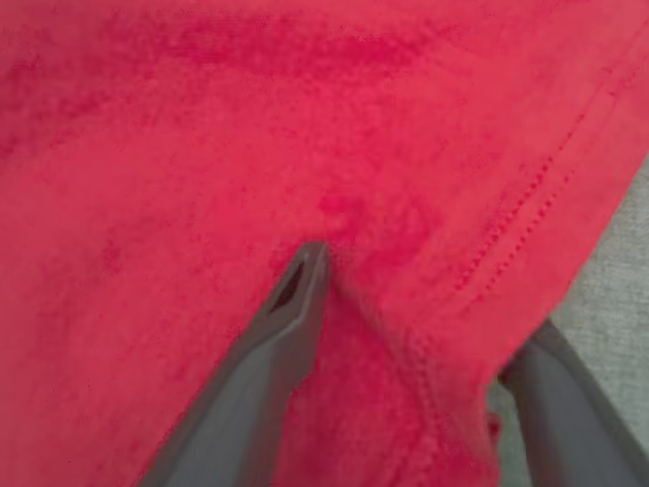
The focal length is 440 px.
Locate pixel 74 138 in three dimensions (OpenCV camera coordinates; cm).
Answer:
(-6.8, -2.9, 12.7)

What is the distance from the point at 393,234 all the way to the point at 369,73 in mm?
46

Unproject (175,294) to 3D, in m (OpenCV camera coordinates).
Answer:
(-0.034, 0.012, 0.108)

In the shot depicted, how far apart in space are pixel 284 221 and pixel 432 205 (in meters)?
0.035

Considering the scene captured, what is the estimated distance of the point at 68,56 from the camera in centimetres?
12.8

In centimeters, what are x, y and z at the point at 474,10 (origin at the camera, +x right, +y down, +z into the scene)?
(4.2, -6.5, 11.4)

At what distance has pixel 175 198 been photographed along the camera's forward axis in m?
0.115

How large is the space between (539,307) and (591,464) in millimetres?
30

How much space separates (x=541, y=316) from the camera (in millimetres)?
81

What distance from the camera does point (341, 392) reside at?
3.70 inches

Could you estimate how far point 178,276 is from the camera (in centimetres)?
10.9

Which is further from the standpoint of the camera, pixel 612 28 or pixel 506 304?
pixel 612 28

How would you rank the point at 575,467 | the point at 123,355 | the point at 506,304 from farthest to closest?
the point at 123,355 → the point at 506,304 → the point at 575,467

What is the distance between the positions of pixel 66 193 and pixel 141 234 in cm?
2.5

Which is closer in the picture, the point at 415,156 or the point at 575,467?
the point at 575,467

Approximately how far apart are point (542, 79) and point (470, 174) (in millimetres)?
34

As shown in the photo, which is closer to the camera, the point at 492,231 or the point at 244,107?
the point at 492,231

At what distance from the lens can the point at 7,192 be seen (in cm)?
12.3

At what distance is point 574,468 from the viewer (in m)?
0.061

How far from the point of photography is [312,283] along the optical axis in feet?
0.309

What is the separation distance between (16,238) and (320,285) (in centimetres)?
8.0

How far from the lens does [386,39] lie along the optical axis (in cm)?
11.4

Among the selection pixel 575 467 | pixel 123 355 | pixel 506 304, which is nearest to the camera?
pixel 575 467
